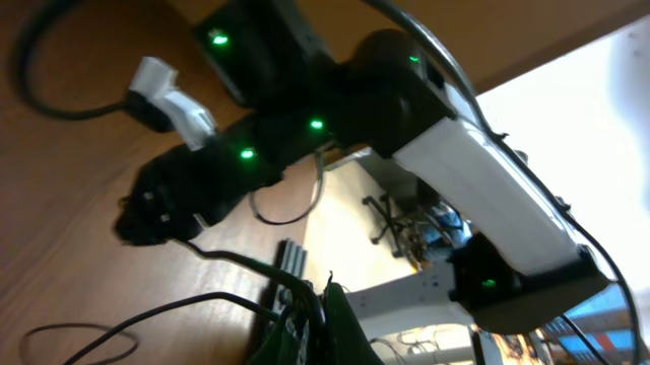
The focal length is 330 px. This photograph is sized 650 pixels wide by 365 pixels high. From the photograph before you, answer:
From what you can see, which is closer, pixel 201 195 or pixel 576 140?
pixel 201 195

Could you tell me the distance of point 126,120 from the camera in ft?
1.738

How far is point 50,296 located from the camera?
1.217ft

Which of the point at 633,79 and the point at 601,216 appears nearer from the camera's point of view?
the point at 633,79

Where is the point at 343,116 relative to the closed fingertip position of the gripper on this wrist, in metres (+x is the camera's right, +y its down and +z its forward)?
(0.013, -0.078, 0.120)

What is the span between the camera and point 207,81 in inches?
28.05

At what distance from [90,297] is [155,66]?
1.038ft

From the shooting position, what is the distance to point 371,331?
430 mm

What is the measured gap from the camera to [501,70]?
27.30 inches

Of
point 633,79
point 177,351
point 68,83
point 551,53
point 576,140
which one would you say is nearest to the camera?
point 177,351

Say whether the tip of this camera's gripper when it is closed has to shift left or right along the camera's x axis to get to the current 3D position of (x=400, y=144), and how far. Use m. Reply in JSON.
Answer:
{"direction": "right", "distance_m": 0.053}

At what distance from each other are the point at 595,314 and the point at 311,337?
195.4 cm

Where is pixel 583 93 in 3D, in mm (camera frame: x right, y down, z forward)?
(1587, -551, 2009)

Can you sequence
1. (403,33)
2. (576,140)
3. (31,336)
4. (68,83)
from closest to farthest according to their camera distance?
(403,33) < (31,336) < (68,83) < (576,140)

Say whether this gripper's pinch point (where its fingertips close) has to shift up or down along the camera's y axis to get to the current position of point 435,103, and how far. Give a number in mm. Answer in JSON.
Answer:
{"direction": "up", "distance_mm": 84}

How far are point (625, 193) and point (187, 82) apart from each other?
270.9cm

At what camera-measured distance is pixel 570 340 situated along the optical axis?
5.479 ft

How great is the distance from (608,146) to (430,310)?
2425 millimetres

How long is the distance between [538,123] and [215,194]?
8.128ft

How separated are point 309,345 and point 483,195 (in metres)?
0.235

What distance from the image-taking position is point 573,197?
2.290 metres

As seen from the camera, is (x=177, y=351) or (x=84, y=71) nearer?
(x=177, y=351)

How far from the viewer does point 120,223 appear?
0.273 meters

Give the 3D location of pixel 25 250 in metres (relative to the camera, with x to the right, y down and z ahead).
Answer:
(-0.340, 0.077, 0.370)

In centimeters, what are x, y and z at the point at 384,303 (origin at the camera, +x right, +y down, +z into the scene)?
(7.3, 15.1, 41.0)

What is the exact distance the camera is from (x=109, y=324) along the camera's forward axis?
0.403m

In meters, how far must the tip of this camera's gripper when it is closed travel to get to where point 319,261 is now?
1.998
